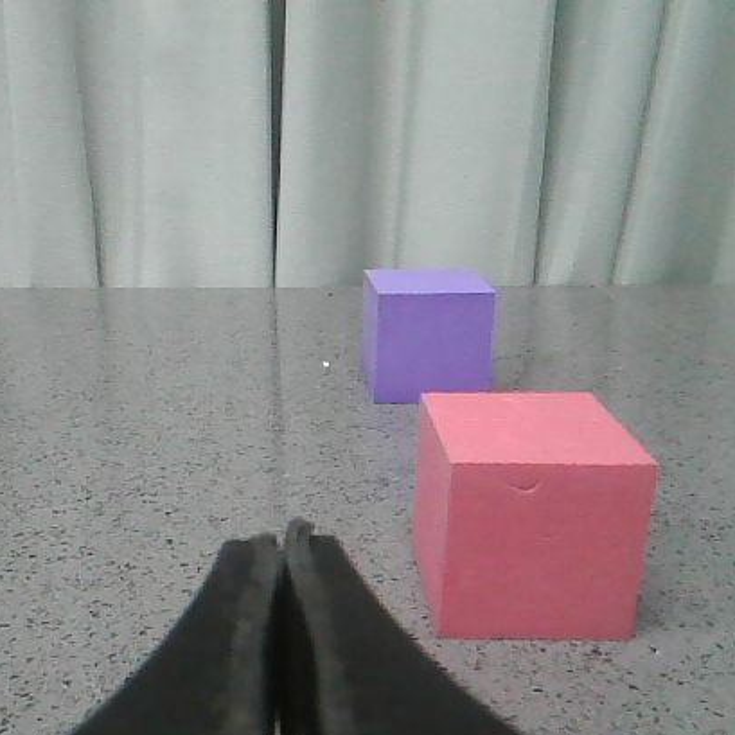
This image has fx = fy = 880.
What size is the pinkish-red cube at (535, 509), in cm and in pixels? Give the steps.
Actual size ≈ 8.0 cm
Edge pixels: (533, 636), (537, 393)
Apparent size = √((537 − 533)² + (636 − 393)²) = 243 px
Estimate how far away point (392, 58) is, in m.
0.683
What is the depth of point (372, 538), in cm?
33.1
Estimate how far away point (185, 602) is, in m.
0.294
